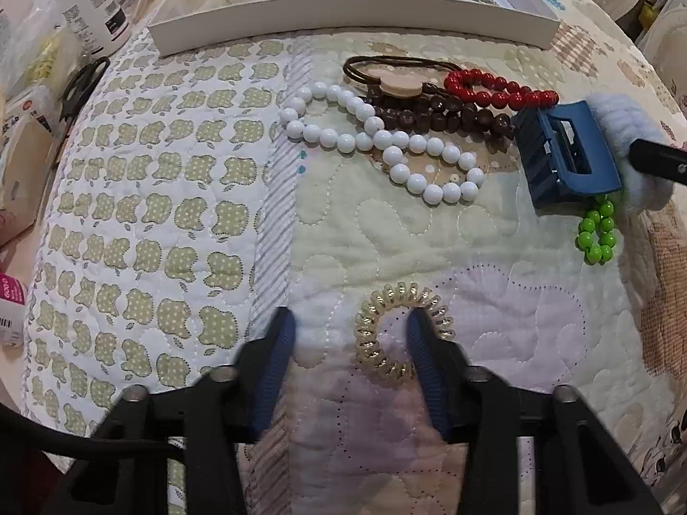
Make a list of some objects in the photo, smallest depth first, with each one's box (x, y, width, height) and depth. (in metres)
- gold spiral hair tie: [355, 282, 100, 100], 0.121 m
- green bead bracelet: [575, 195, 42, 70], 0.136 m
- blue hair claw clip: [512, 101, 110, 108], 0.137 m
- white bead necklace: [279, 82, 205, 123], 0.148 m
- red bead bracelet: [444, 69, 115, 42], 0.170 m

